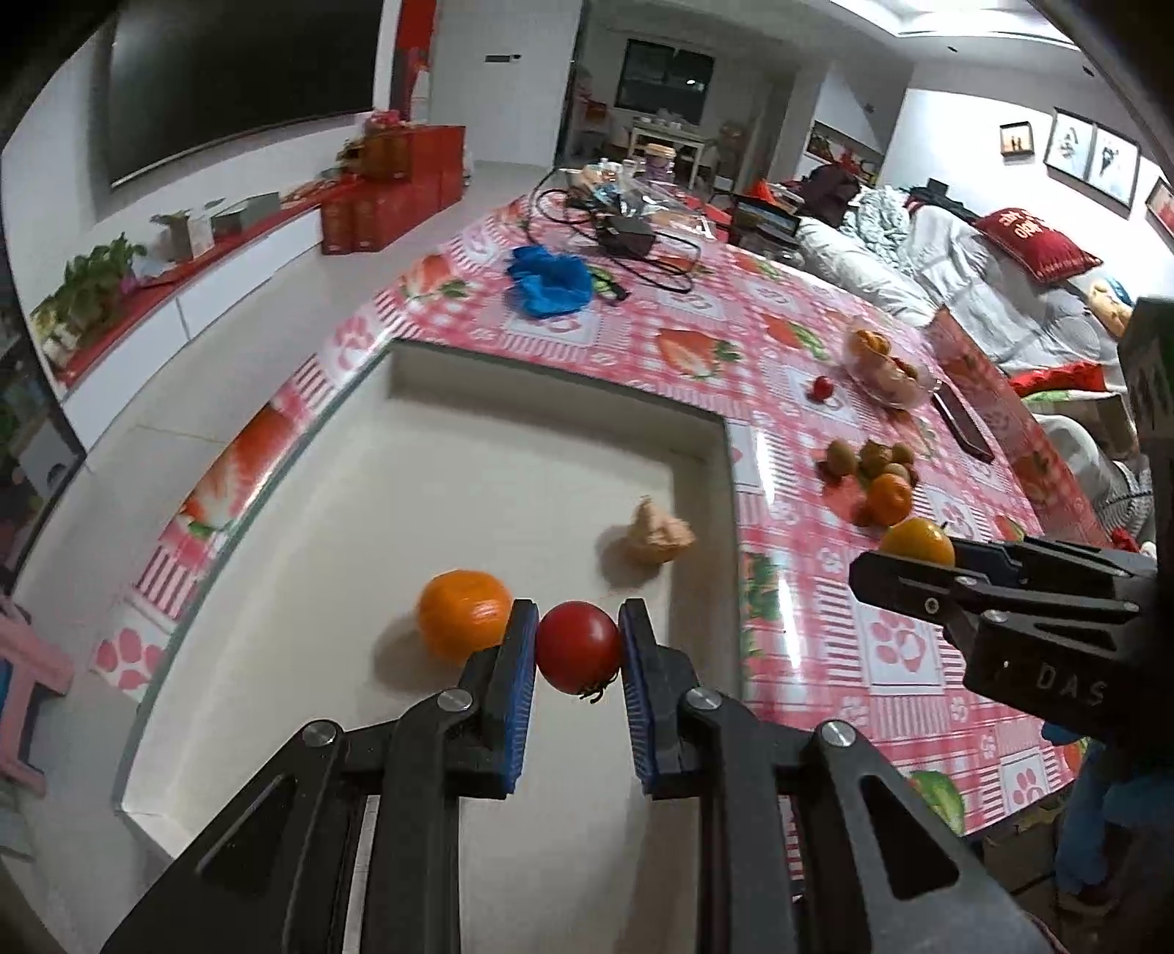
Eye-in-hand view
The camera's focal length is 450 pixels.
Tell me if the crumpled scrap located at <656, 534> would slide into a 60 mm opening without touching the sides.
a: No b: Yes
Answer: b
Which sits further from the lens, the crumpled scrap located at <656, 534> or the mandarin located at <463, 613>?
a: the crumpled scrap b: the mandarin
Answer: a
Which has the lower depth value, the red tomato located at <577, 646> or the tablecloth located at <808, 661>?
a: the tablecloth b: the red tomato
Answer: b
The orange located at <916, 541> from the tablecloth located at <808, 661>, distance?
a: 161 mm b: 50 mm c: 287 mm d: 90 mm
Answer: d
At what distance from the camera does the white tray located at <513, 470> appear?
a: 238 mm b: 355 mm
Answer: a
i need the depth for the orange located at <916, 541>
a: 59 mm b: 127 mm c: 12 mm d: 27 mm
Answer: b
